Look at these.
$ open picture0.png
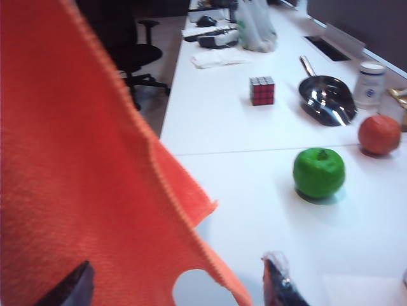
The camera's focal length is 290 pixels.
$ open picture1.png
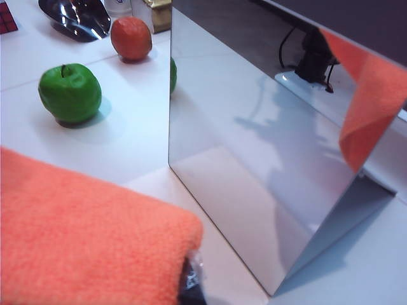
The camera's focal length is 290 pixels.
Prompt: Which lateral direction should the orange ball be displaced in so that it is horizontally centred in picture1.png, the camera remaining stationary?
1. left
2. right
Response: 2.

